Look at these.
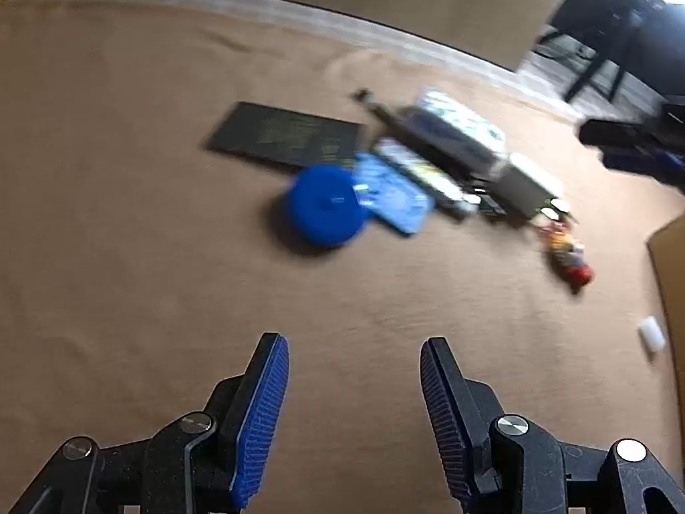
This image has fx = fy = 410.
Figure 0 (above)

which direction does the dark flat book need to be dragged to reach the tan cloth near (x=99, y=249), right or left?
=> left
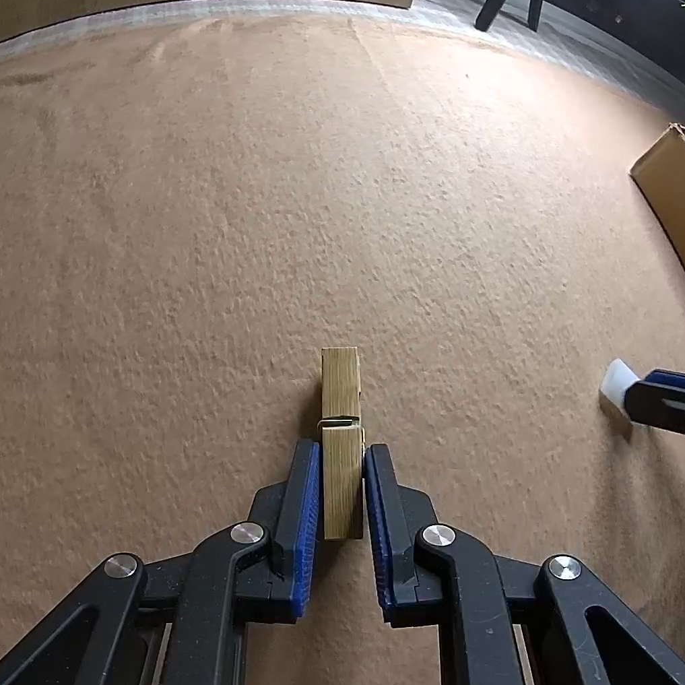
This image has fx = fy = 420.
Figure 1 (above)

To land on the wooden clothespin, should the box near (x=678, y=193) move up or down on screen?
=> down
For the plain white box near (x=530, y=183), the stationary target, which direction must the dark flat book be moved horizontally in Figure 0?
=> right
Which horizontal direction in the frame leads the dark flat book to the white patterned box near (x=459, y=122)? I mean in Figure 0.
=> right
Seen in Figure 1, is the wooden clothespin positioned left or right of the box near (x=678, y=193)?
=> left
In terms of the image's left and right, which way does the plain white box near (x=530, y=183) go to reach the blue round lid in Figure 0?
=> left
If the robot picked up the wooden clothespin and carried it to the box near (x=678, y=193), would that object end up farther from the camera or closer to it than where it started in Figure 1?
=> farther
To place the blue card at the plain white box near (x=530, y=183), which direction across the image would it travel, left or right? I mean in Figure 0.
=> right
